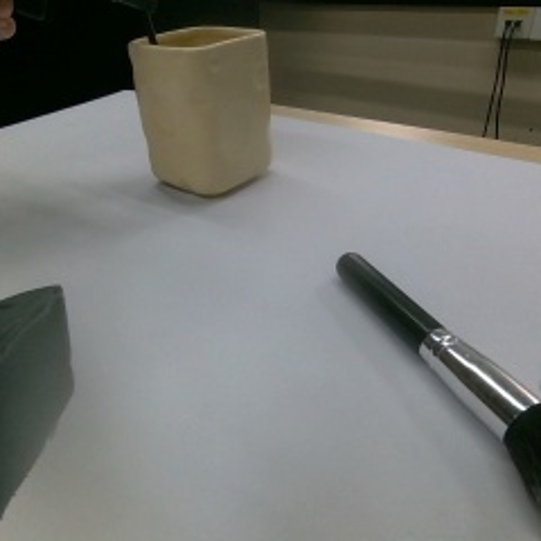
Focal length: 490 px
Question: Which of the two gets the smaller horizontal pixel coordinate, the silver ferrule or the cream square cup?
Answer: the cream square cup

Question: If someone pokes the left side of the cream square cup from the camera's perspective, does it slide closer or farther with respect to the silver ferrule?
Answer: closer

Question: Viewing this photo on a small screen that starts at the top and scrolls down, which of the cream square cup or the silver ferrule comes into view last?
Answer: the silver ferrule

